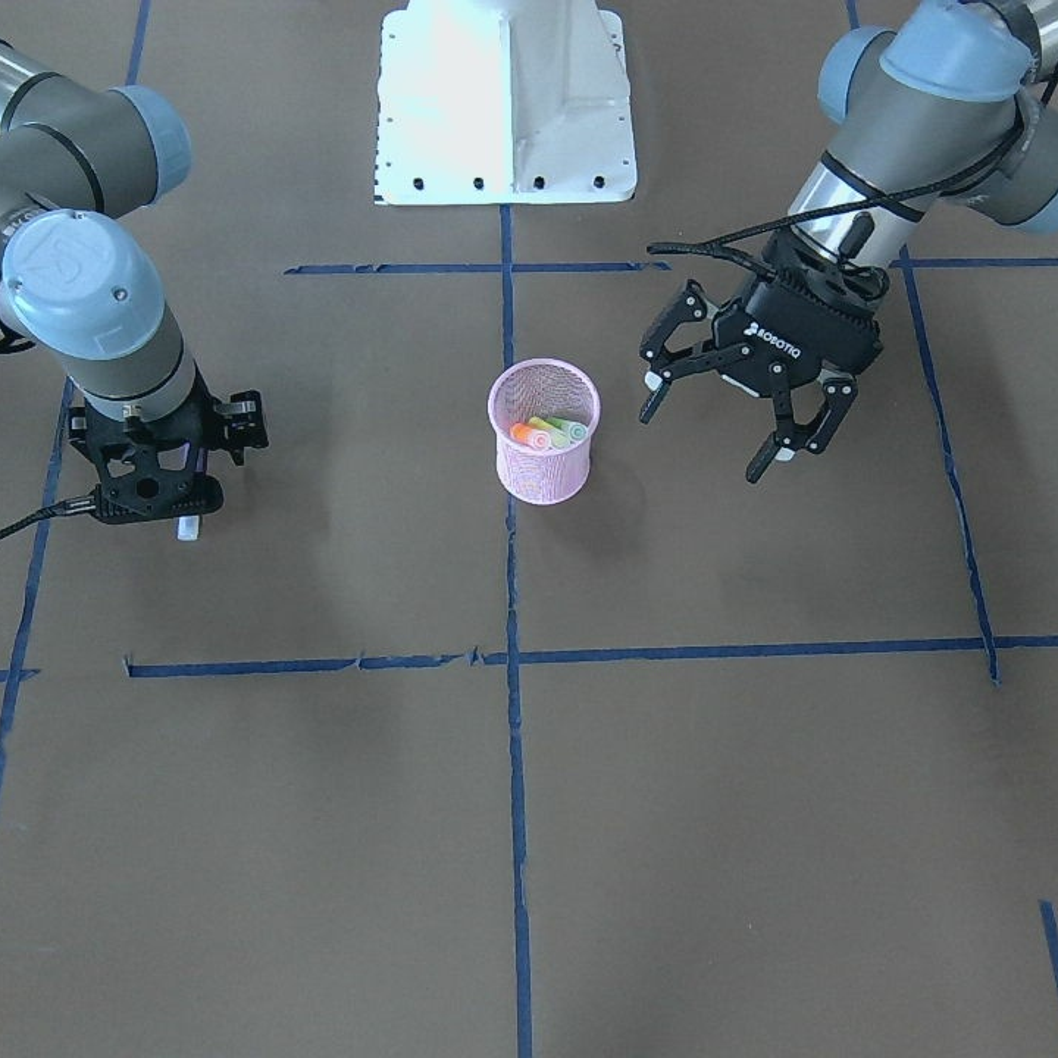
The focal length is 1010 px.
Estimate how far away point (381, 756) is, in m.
0.80
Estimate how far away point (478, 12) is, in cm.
91.0
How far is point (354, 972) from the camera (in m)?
0.73
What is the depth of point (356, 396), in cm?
93.0
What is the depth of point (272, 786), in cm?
78.4
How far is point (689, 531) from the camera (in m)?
0.89
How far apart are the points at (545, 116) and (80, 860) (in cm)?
80.2
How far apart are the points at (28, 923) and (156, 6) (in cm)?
94.8
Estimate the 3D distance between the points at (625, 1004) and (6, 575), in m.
0.61
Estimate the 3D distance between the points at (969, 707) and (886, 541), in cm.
15.5
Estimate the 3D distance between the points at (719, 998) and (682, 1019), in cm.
3.0
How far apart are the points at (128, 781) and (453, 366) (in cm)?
44.6
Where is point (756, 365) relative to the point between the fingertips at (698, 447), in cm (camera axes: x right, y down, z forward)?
3.4, -5.3, -4.9
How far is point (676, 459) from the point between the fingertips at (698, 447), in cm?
16.5
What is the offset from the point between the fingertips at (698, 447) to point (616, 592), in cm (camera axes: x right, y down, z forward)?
-5.8, 11.4, 10.5
